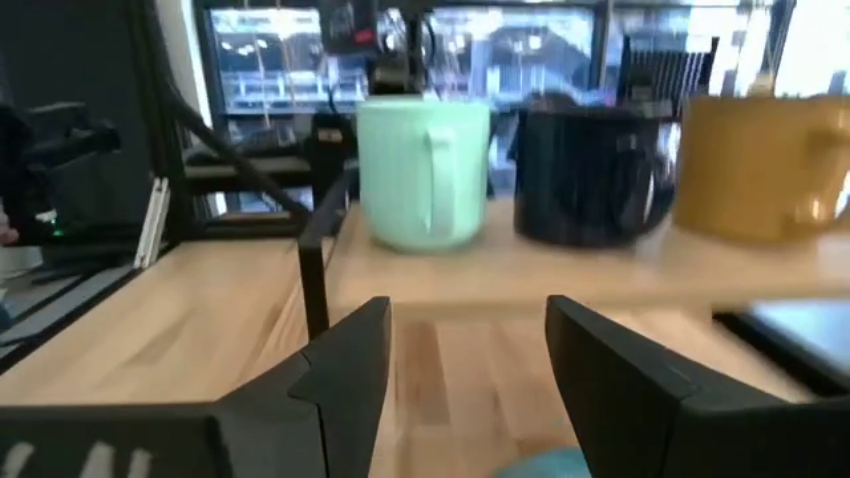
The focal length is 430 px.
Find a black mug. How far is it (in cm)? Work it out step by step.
Location: (594, 167)
Edges: (517, 176), (674, 176)
Apparent size = 674 - 517 = 157 px
True size ≈ 9.4 cm
Distance from the camera = focal length · true size / apparent size = 430 · 9.4 / 157 = 25.7 cm
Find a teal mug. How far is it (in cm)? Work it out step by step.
Location: (423, 137)
Edges: (423, 100), (423, 251)
Apparent size = 251 - 100 = 151 px
True size ≈ 9.1 cm
Distance from the camera = focal length · true size / apparent size = 430 · 9.1 / 151 = 25.9 cm
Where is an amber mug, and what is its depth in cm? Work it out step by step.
Location: (765, 145)
Edges: (761, 97), (761, 240)
Apparent size = 240 - 97 = 143 px
True size ≈ 9.2 cm
Distance from the camera = focal length · true size / apparent size = 430 · 9.2 / 143 = 27.7 cm
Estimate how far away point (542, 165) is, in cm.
27.3
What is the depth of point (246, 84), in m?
3.226
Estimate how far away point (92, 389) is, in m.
0.369
